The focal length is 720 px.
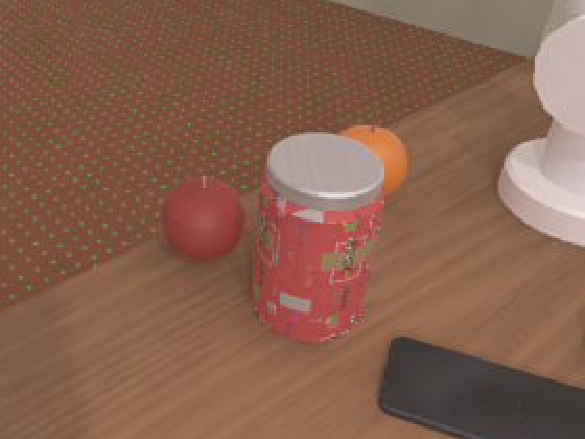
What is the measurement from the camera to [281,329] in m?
0.555

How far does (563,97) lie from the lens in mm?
641

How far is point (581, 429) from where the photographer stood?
0.525 meters

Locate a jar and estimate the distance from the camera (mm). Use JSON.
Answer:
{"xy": [316, 235], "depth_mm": 493}

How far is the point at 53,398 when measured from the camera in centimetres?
49.1

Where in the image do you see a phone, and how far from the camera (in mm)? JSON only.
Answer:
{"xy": [504, 410], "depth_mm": 528}

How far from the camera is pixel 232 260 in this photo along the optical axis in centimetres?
62.5

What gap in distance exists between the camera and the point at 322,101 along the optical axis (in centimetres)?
252.1

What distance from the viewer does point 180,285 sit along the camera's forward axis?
0.593m
